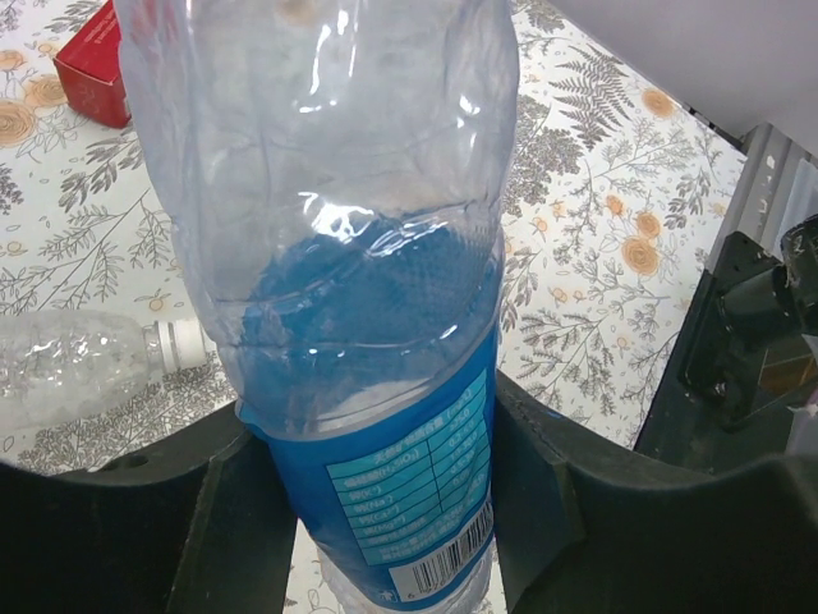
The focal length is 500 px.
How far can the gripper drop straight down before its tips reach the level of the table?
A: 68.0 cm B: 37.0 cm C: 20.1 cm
C: 20.1 cm
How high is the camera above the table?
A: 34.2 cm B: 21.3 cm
A: 34.2 cm
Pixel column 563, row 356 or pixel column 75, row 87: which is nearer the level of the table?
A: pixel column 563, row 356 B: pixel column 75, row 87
A: pixel column 563, row 356
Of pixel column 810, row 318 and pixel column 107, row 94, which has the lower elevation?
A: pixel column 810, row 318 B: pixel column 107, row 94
B: pixel column 107, row 94
